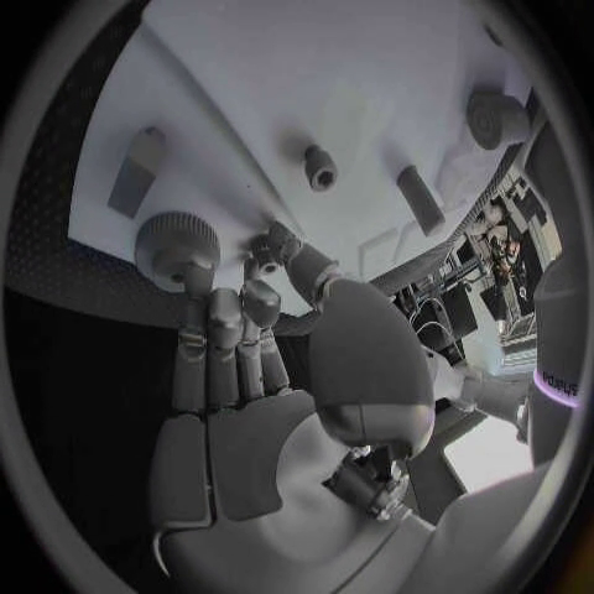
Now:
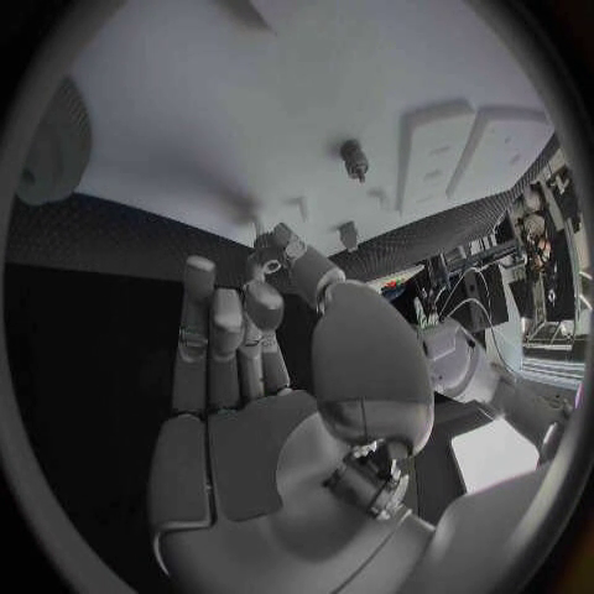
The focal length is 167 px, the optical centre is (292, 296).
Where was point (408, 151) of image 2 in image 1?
[363, 257]
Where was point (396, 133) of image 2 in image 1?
[356, 252]
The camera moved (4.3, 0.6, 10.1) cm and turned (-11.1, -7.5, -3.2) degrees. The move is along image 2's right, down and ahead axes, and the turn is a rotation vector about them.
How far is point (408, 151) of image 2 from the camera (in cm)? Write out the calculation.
Same point in image 1: (363, 257)
Lens distortion: too large to triangulate
Depth by eye ~ 8.1 cm
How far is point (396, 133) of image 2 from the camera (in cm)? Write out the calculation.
Same point in image 1: (356, 252)
Lens distortion: too large to triangulate
Depth by eye ~ 7.2 cm
